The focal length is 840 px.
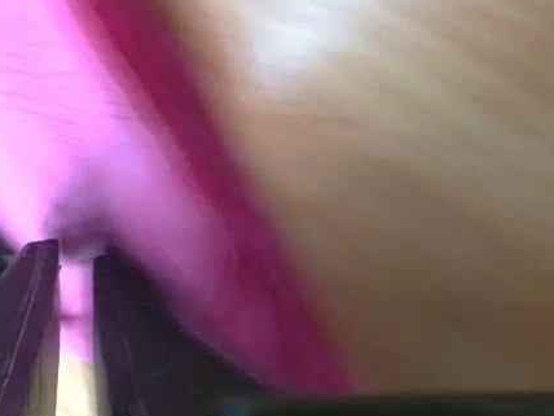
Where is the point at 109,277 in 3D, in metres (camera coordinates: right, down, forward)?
(-0.025, 0.011, 0.123)

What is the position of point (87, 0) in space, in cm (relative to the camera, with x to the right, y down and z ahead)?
(-2.3, -2.5, 9.8)

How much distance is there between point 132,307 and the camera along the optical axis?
4.31 inches

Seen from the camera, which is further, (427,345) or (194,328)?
(194,328)

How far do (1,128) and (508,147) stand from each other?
0.286ft

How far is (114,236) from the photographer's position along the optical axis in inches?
5.17

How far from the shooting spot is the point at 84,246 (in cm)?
13.9

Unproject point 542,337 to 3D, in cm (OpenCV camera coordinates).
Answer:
(2.3, 1.2, 8.5)

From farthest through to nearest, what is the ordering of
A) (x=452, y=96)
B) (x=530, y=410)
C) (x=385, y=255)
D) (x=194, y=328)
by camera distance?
(x=194, y=328)
(x=385, y=255)
(x=452, y=96)
(x=530, y=410)

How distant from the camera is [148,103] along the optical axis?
0.10m

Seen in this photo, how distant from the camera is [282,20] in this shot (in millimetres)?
82

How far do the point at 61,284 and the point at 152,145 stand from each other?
0.186 feet

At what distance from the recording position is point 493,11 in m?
0.07

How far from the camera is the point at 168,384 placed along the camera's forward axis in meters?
0.09

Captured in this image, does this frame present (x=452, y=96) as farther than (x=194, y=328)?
No

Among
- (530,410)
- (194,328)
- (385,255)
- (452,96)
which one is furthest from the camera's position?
(194,328)

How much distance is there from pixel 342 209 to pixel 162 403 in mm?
29

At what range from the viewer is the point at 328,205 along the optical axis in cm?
9.6

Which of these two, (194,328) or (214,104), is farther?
(194,328)

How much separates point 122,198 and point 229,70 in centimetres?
3.6

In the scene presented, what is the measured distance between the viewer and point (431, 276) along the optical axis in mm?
91
